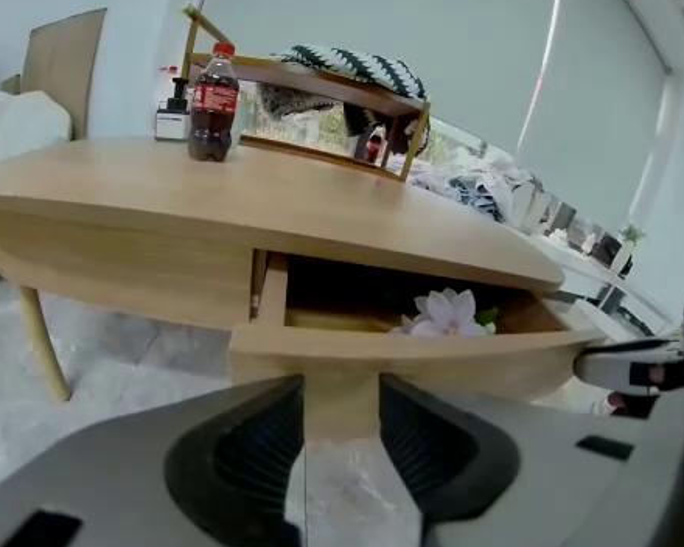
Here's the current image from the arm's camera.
Would pixel (235, 288) be more than 9.9 cm from the camera in this shot?
Answer: yes
Would pixel (544, 319) be more than 12 cm from the camera in this shot?
Answer: yes
Would pixel (289, 162) be more than 20 cm from the camera in this shot?
Answer: yes
Would pixel (445, 84) be more than 60 cm from the camera in this shot?
Answer: yes
Would pixel (496, 157) be more than 50 cm from the camera in this shot?
Answer: yes
Would pixel (395, 222) be more than 30 cm from the camera in this shot?
Answer: no
